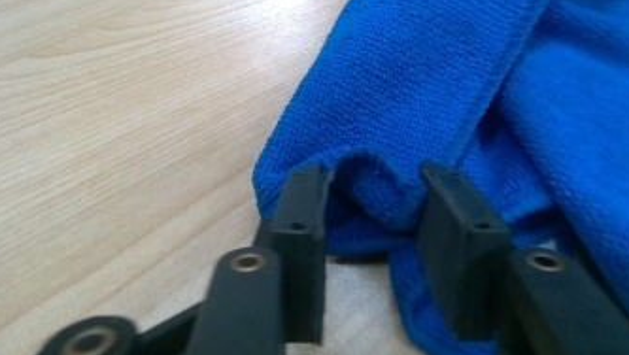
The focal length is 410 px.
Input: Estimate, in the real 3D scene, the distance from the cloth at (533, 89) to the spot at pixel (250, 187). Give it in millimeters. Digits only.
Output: 92
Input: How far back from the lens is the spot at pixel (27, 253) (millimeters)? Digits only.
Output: 125
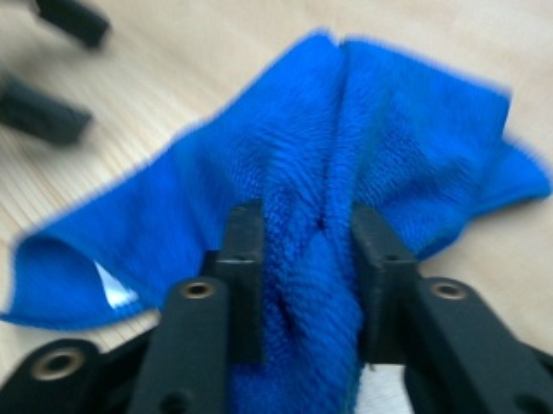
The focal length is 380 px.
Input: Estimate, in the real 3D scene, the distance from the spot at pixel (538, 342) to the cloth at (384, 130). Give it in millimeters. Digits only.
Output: 90
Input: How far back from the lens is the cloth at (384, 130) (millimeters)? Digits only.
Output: 118
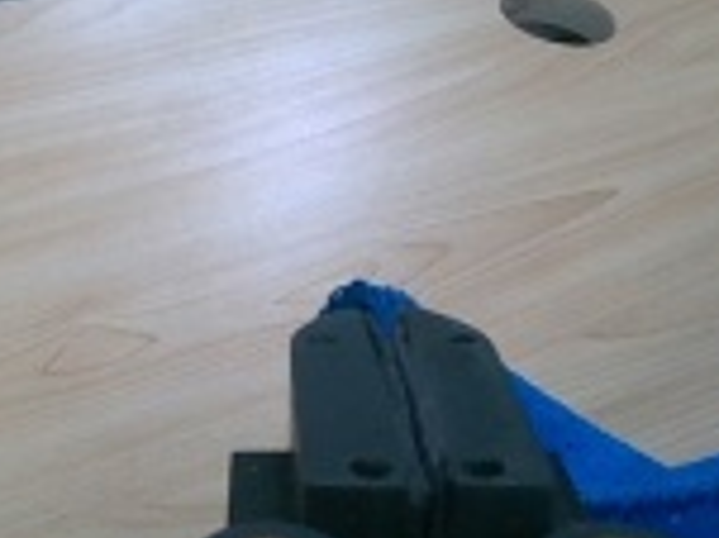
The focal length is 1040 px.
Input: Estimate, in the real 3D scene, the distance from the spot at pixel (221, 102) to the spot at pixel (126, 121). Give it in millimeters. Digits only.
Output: 36
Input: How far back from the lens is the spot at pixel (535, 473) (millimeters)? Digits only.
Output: 84
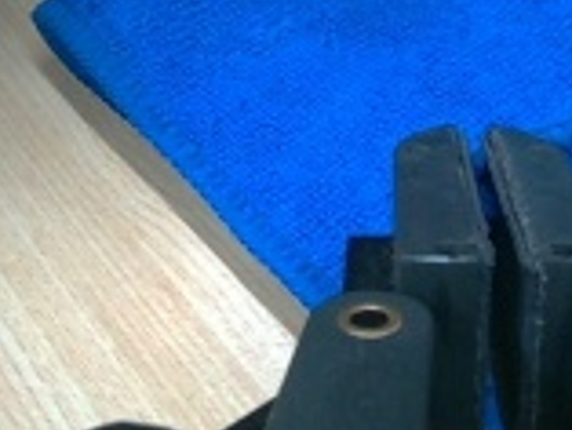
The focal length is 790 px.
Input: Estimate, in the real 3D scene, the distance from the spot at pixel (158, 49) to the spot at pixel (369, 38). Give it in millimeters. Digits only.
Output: 46
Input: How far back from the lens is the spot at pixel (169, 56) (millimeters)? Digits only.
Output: 174
